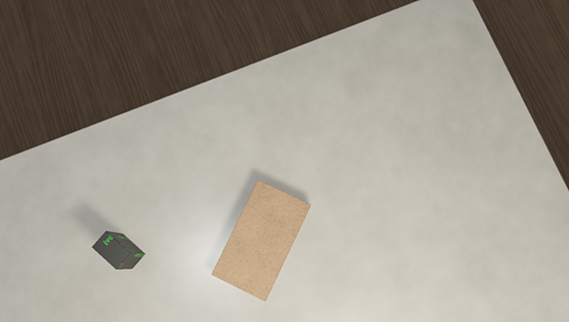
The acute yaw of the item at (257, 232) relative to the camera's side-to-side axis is 64 degrees.
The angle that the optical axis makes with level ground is 79 degrees.
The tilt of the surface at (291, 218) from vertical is 90 degrees.
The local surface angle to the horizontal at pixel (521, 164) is 0 degrees.
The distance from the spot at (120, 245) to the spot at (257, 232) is 18.7 cm.
